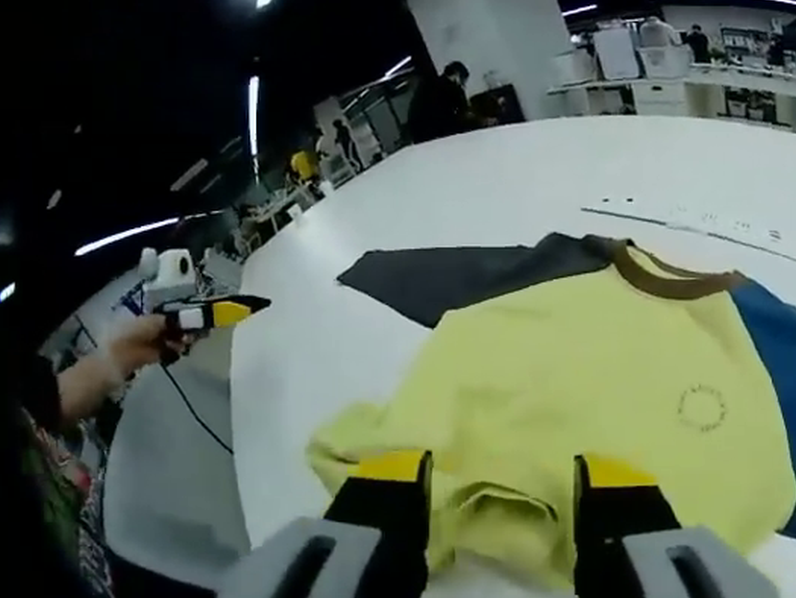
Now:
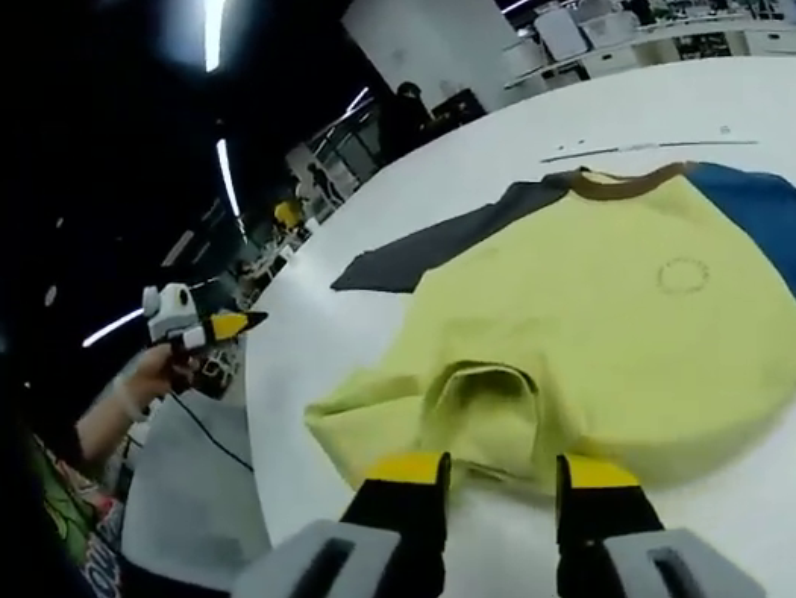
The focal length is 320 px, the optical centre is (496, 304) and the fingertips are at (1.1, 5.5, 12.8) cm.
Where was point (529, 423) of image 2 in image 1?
[546, 542]
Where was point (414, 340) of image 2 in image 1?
[425, 392]
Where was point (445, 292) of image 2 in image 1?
[464, 342]
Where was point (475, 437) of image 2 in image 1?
[486, 538]
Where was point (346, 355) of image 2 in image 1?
[347, 372]
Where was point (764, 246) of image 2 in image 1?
[781, 396]
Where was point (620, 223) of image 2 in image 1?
[655, 325]
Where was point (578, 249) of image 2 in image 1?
[609, 343]
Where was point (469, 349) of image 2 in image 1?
[482, 428]
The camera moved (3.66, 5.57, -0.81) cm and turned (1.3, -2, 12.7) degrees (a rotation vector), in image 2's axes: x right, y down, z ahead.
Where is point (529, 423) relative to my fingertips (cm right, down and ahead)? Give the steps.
In image 1: (546, 542)
Lens distortion: too large to triangulate
Depth by eye ~ 13.7 cm
Right of the camera ~ 1.5 cm
Down from the camera ~ 5.4 cm
From the fingertips = (right, down, depth) - fingertips = (1.5, 5.4, 13.7) - (1.1, 5.5, 12.8) = (0.4, -0.1, 0.9) cm
Between the fingers? maybe
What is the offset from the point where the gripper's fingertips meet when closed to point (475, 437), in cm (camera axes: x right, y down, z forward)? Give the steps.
In image 1: (486, 538)
Lens distortion: too large to triangulate
Depth by eye ~ 13.7 cm
Right of the camera ~ -1.0 cm
Down from the camera ~ 6.1 cm
From the fingertips = (right, down, depth) - fingertips = (-1.0, 6.1, 13.7) - (1.1, 5.5, 12.8) = (-2.1, 0.6, 0.9) cm
Between the fingers? maybe
